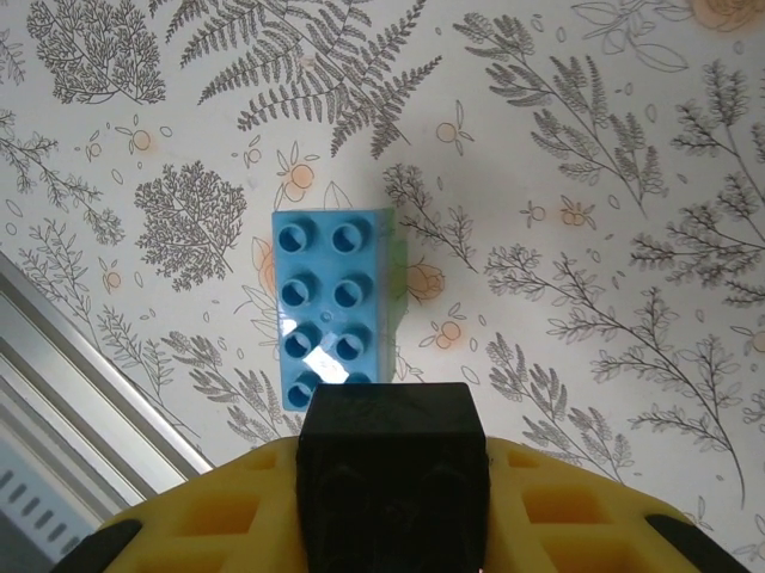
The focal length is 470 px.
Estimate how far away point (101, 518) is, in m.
0.265
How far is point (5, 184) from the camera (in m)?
0.237
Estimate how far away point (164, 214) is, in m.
0.226
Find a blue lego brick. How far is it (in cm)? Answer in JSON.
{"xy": [330, 253], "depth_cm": 13.6}
